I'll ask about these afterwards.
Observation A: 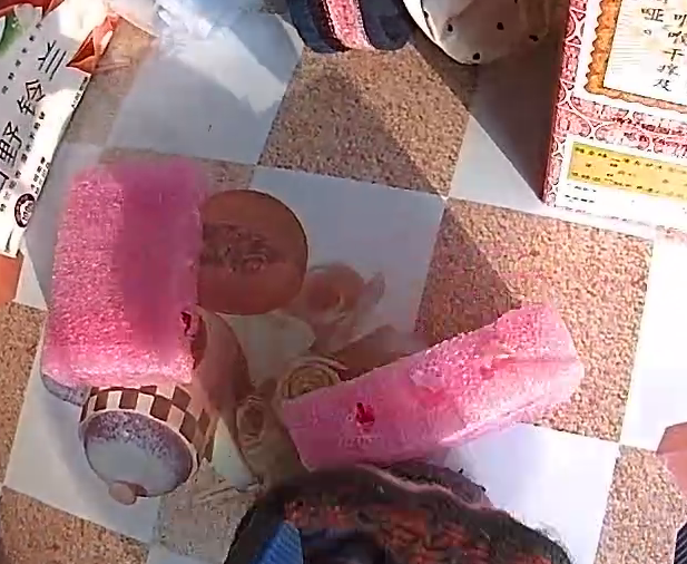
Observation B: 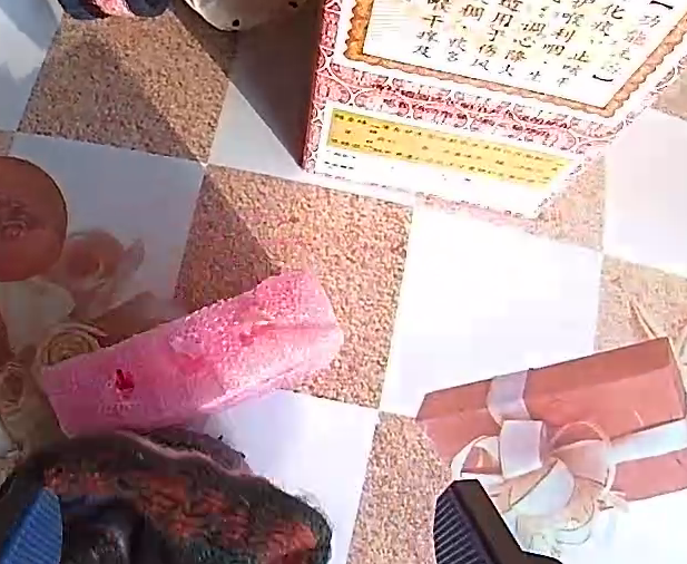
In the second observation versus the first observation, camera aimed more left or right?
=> right
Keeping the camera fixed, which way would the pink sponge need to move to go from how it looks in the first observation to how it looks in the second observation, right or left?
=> left
